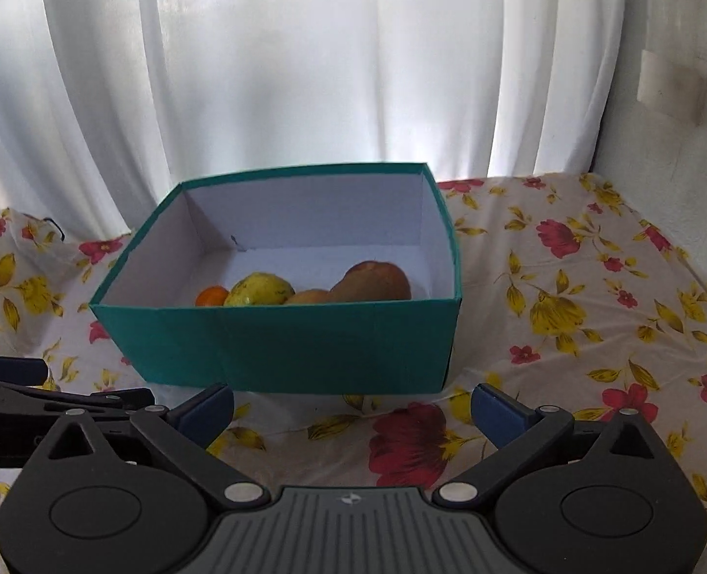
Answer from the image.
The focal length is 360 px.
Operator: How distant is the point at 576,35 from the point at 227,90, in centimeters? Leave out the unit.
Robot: 53.0
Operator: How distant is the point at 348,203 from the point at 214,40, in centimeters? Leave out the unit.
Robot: 27.5
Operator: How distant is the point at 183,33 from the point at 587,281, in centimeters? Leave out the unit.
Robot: 57.2
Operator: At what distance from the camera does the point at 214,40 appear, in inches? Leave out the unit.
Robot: 13.8
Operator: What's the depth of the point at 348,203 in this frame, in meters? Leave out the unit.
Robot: 0.399
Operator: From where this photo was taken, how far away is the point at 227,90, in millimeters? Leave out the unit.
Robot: 405
